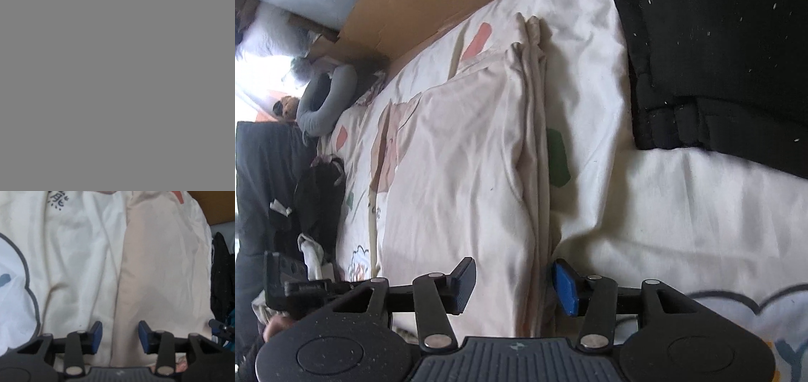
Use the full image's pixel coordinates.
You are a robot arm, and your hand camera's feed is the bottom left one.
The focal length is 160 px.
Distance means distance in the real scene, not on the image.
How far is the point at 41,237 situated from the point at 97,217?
0.076 meters

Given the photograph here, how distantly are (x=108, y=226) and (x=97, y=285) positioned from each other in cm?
7.8

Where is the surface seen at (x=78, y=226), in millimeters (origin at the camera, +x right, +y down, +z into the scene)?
(-44, -67, 160)

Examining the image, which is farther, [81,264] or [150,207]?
[150,207]

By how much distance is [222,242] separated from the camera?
0.489 m

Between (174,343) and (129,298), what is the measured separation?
0.107m

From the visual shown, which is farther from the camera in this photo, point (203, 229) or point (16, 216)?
point (203, 229)

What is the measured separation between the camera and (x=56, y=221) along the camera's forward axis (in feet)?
0.471

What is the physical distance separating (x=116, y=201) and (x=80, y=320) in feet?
0.539

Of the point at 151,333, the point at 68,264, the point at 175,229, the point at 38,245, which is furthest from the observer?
the point at 175,229

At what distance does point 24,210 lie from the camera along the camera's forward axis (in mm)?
118

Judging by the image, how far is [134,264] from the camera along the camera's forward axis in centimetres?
20.5

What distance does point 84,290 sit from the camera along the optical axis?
161mm

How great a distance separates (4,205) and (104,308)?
15.8cm

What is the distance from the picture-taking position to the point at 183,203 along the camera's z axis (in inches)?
14.16

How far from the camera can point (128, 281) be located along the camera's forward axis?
195mm

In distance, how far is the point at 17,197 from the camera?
11.2 cm

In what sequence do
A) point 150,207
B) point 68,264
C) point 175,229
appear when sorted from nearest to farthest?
point 68,264 < point 150,207 < point 175,229

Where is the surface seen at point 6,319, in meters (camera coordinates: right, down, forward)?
(-0.093, 0.027, 0.104)

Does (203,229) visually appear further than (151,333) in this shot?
Yes

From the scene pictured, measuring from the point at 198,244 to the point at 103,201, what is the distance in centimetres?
31.6

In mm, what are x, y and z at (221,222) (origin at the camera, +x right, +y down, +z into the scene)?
(382, -239, 439)

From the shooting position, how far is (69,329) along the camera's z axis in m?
0.145
